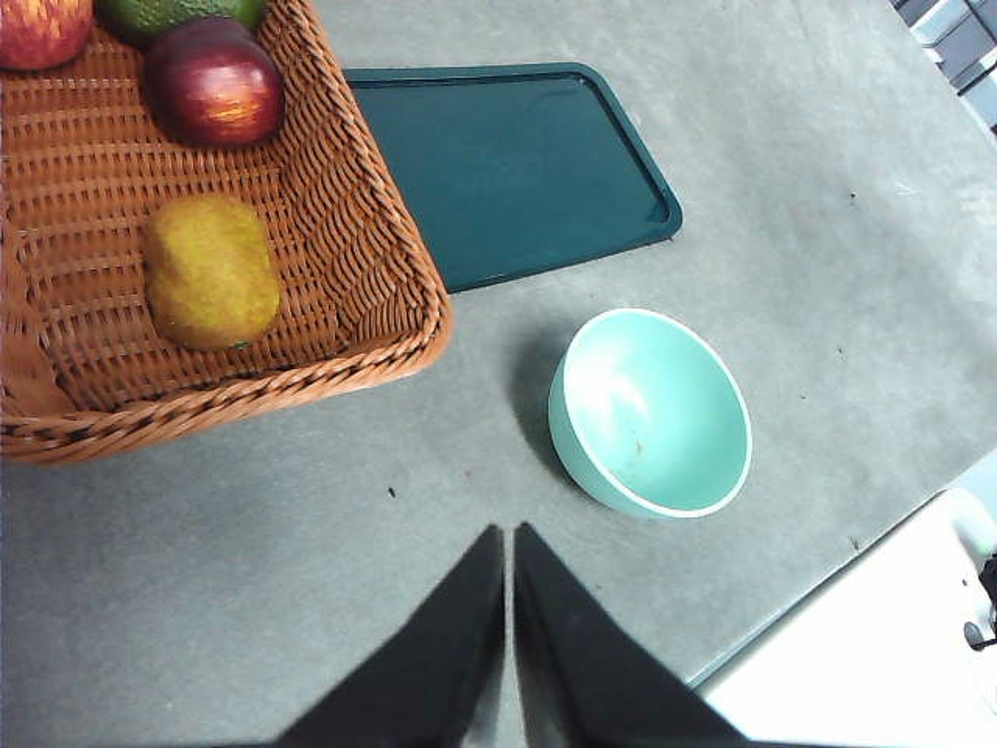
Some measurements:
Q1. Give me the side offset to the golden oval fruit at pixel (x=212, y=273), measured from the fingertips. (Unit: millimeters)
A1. Left 124 millimeters

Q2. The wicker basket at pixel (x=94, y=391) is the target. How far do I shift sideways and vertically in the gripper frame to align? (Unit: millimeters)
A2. Left 178 millimeters, down 41 millimeters

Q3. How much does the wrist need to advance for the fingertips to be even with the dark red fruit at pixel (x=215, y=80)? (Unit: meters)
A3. ~0.256 meters

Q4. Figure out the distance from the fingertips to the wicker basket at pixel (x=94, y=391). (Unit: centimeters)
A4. ~25.3 centimeters

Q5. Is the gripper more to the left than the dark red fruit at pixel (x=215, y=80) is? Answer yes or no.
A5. No

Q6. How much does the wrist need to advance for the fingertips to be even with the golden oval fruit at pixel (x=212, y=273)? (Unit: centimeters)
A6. ~18.6 centimeters

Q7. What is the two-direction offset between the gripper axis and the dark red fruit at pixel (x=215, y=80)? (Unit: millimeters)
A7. Left 139 millimeters, up 84 millimeters

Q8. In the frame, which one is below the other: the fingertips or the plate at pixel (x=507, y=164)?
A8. The fingertips

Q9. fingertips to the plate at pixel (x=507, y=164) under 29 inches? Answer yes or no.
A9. Yes

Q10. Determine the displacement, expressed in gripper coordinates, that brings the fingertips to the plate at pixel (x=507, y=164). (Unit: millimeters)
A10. Left 3 millimeters, up 37 millimeters, forward 398 millimeters

